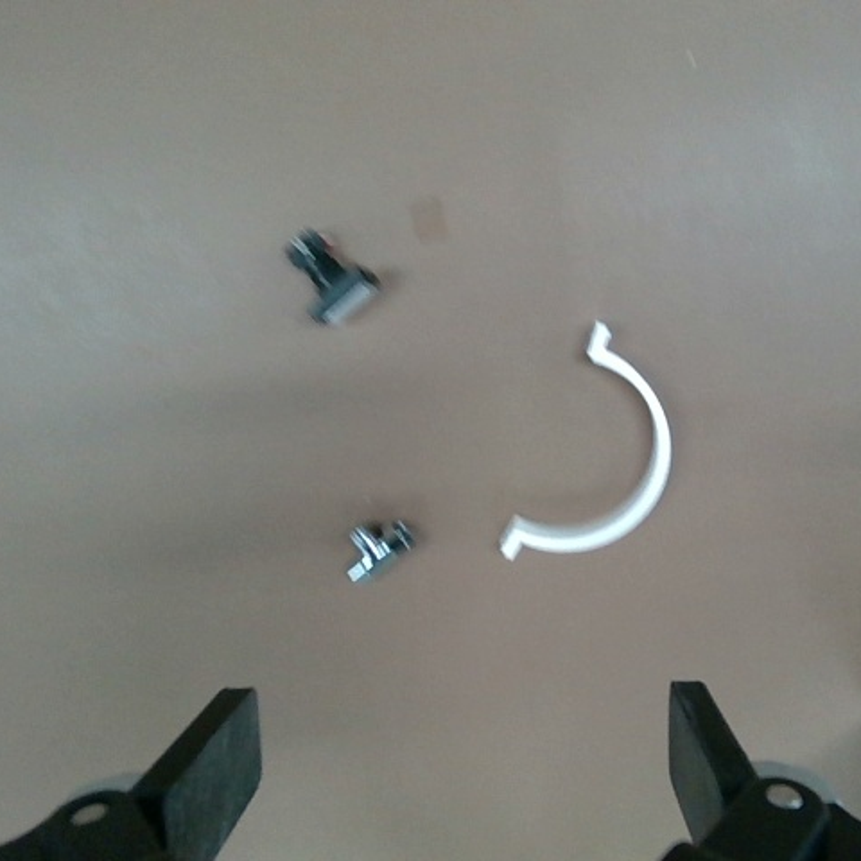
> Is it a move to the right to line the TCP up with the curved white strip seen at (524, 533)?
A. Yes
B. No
A
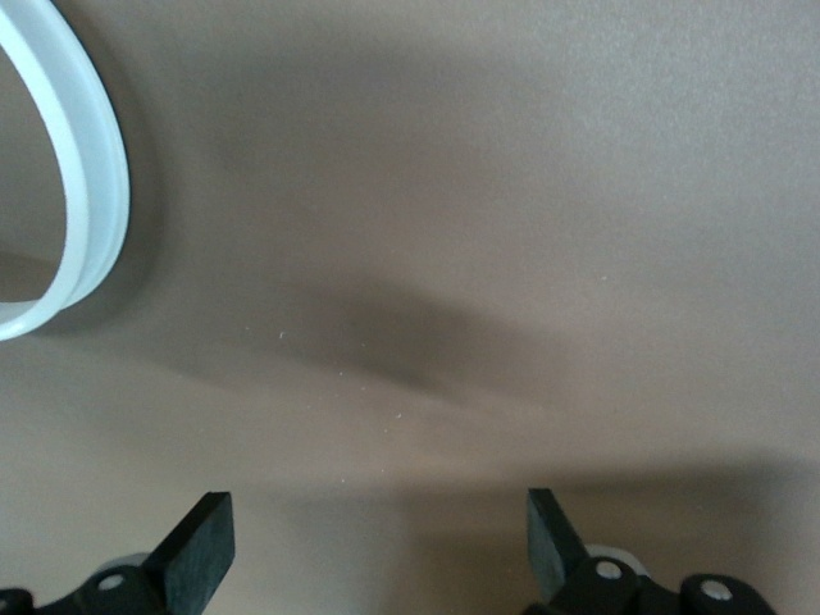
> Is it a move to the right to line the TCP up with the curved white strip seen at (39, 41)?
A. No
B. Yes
A
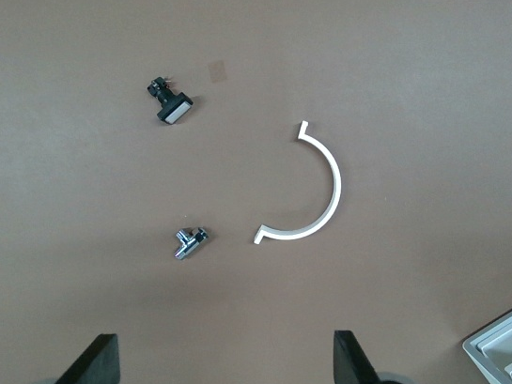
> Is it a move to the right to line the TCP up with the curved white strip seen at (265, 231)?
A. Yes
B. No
A
